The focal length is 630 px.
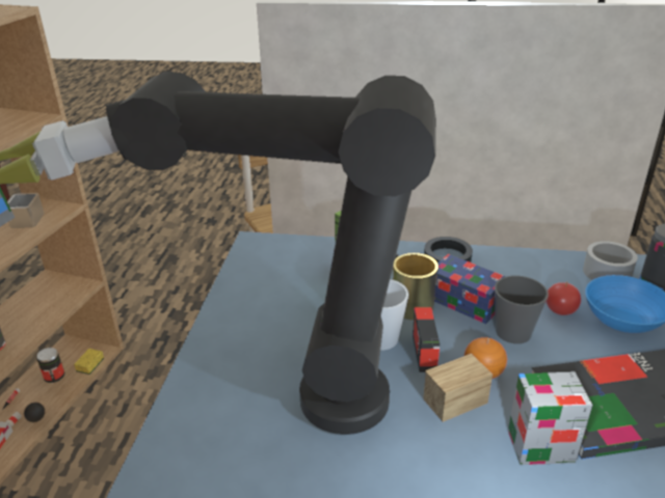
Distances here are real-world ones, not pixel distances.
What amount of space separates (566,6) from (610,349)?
805 millimetres

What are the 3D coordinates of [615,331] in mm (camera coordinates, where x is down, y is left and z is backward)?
(149, -512, -1157)

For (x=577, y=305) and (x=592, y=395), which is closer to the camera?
(x=592, y=395)

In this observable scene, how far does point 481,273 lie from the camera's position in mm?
1199

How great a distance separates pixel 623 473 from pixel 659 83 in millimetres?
1012

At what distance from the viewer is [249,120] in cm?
80.5

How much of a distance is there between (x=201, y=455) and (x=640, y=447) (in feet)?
2.101

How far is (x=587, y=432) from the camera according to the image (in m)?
0.933

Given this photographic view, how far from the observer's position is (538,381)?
88.7 centimetres

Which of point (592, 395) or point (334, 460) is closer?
point (334, 460)

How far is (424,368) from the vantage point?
106.6 centimetres

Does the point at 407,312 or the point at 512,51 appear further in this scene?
the point at 512,51

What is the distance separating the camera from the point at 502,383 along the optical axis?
41.31 inches

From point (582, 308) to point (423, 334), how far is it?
0.362 metres

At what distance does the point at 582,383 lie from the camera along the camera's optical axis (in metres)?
1.017

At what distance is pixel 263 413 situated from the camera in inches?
39.29

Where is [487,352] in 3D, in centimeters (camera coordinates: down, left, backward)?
(16.6, -24.9, -102.3)
